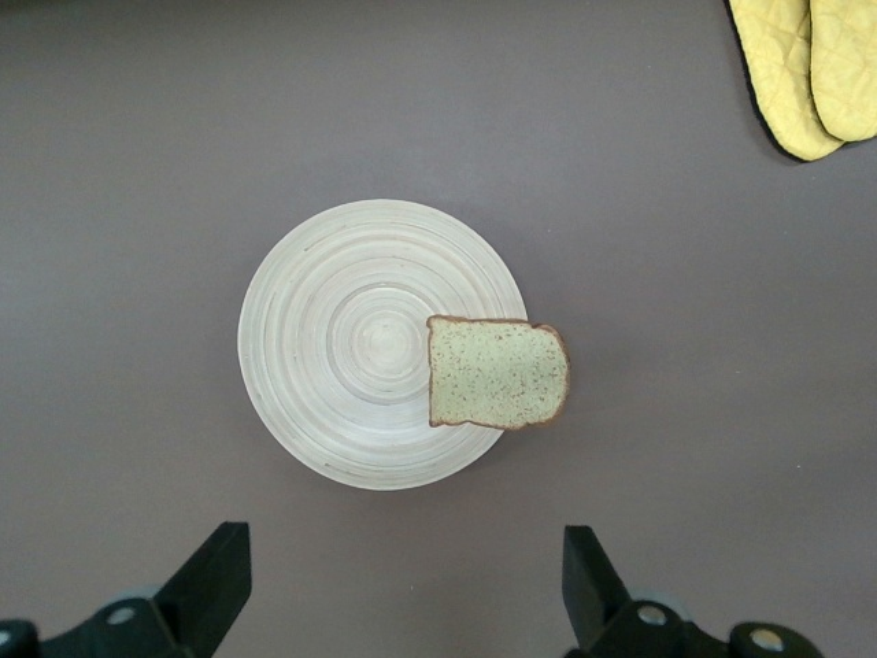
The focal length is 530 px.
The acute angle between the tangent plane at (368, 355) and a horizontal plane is 2°.
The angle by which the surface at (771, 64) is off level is 11°.
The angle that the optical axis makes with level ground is 83°.
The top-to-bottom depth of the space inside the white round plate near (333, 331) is 2.6 centimeters.
